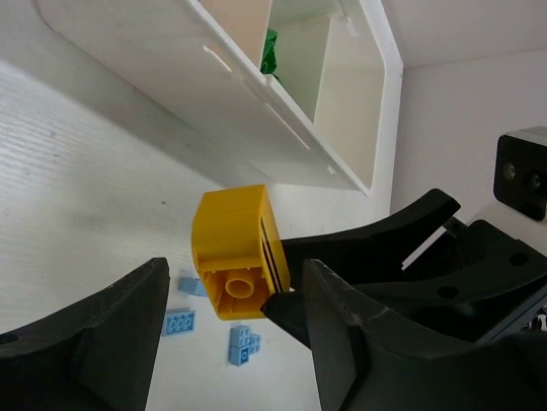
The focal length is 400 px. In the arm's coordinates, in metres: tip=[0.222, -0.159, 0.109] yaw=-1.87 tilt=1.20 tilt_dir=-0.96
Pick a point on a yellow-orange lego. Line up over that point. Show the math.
Yellow-orange lego: pixel (239, 260)
Spot straight below the gripper: (67, 247)
Error right in the image: about 0.014 m
Error up in the image: about -0.001 m
Image right, in the arm's axes = (cos(yaw), sin(yaw)) = (cos(-1.87), sin(-1.87)) = (-0.295, -0.956)
Image up, in the arm's axes = (-sin(yaw), cos(yaw)) = (0.956, -0.295)
Move = error right * image right + error up * image up = 0.014 * (-0.295, -0.956) + (-0.001) * (0.956, -0.295) = (-0.005, -0.013) m
Target = tip + move = (0.222, -0.159) + (-0.005, -0.013) = (0.217, -0.172) m
Distance to move = sqrt((-0.005)^2 + (-0.013)^2) = 0.014 m
Lined up before the move (within 0.02 m)? 0.014 < 0.02, so yes
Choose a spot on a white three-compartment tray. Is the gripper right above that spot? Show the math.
White three-compartment tray: pixel (183, 35)
Spot straight below the gripper: (67, 247)
Error right in the image: about 0.009 m
Error up in the image: about 0.096 m
Image right, in the arm's axes = (cos(yaw), sin(yaw)) = (cos(-1.87), sin(-1.87)) = (-0.295, -0.956)
Image up, in the arm's axes = (-sin(yaw), cos(yaw)) = (0.956, -0.295)
Move = error right * image right + error up * image up = 0.009 * (-0.295, -0.956) + 0.096 * (0.956, -0.295) = (0.089, -0.037) m
Target = tip + move = (0.222, -0.159) + (0.089, -0.037) = (0.311, -0.196) m
Distance to move = sqrt(0.089^2 + (-0.037)^2) = 0.096 m
Lined up (within 0.02 m)? 0.096 >= 0.02, so no
